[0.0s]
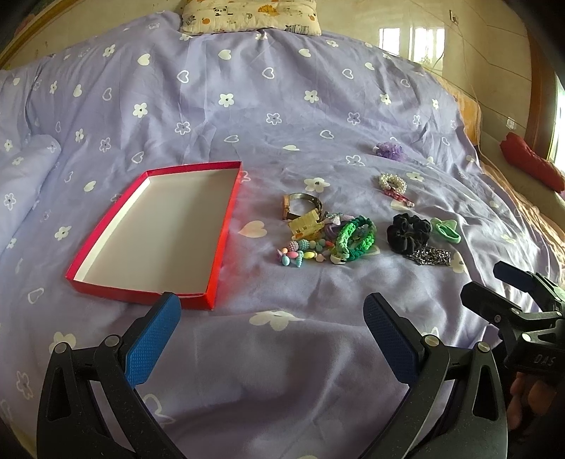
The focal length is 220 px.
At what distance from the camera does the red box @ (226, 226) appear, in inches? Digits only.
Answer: 10.3
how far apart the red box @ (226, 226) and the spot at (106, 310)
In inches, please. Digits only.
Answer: 7.1
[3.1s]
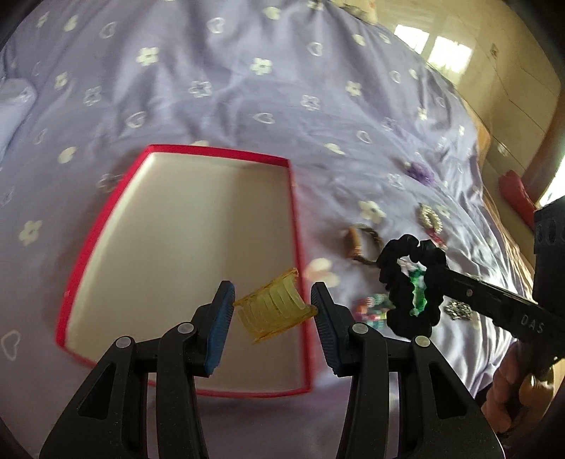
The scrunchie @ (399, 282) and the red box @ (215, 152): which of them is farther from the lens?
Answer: red box
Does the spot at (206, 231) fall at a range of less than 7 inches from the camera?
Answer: no
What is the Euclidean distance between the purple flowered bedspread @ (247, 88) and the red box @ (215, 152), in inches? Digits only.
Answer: 8.2
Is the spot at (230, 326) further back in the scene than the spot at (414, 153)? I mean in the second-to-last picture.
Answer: no
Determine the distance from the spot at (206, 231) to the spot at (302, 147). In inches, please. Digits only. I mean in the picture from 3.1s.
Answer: 9.0
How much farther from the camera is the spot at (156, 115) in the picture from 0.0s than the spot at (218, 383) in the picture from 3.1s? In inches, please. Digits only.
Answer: 12.6
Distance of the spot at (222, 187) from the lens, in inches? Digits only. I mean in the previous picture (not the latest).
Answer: 14.4
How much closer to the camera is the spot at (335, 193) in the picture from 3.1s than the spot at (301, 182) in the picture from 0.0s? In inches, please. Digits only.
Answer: 2.0
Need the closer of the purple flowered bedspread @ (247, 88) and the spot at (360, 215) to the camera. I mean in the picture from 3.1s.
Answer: spot at (360, 215)
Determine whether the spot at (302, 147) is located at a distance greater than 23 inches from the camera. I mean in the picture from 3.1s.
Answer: no
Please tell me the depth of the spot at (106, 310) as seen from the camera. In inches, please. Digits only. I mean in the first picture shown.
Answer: 7.1
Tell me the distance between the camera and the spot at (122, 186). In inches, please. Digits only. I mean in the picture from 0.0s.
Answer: 14.9
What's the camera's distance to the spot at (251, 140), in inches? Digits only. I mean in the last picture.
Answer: 13.4
